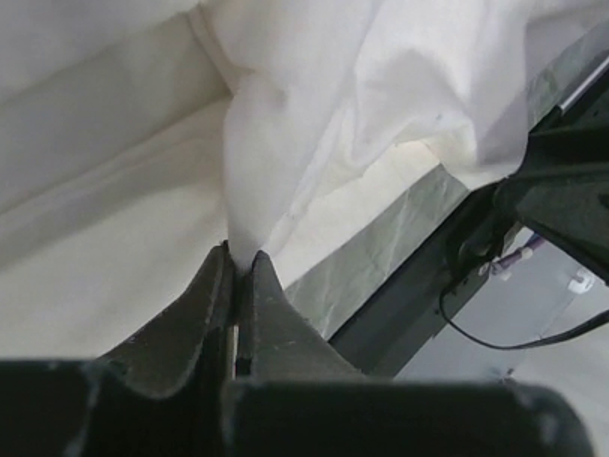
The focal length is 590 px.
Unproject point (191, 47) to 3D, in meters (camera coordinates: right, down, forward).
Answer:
(-0.028, -0.045, 0.143)

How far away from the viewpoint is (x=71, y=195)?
0.472 feet

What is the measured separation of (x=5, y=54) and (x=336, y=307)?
0.707 feet

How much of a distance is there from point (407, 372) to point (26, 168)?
37.1cm

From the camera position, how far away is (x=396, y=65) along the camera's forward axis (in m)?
0.178

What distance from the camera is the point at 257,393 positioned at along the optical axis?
0.110 ft

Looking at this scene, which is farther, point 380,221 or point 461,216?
point 461,216

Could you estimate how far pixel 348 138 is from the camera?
0.172 meters

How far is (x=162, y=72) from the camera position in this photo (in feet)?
0.467

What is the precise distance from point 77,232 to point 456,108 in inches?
4.93

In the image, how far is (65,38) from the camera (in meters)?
0.119

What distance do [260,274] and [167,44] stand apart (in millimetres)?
61

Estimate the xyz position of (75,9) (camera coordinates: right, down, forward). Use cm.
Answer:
(-4.8, -4.6, 11.7)

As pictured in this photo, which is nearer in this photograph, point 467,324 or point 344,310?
point 344,310

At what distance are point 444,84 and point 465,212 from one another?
0.571 ft

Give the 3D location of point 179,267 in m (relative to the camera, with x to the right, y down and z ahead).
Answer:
(-0.041, 0.013, 0.191)

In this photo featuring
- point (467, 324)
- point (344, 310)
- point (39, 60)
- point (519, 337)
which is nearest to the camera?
point (39, 60)

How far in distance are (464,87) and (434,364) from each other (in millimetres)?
344

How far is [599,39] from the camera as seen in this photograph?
0.366 m

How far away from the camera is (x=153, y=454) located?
0.168 feet

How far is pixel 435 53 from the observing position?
0.186 m

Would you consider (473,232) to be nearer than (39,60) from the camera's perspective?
No

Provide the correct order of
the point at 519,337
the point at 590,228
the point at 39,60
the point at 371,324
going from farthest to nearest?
the point at 519,337 > the point at 371,324 > the point at 590,228 > the point at 39,60
